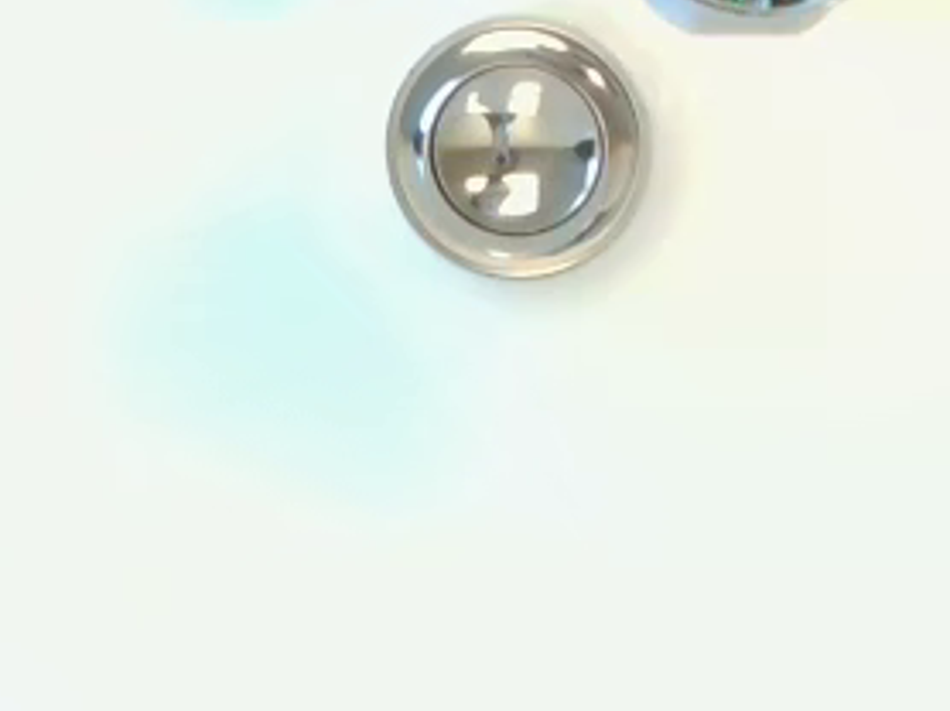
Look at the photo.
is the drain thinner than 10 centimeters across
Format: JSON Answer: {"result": true}
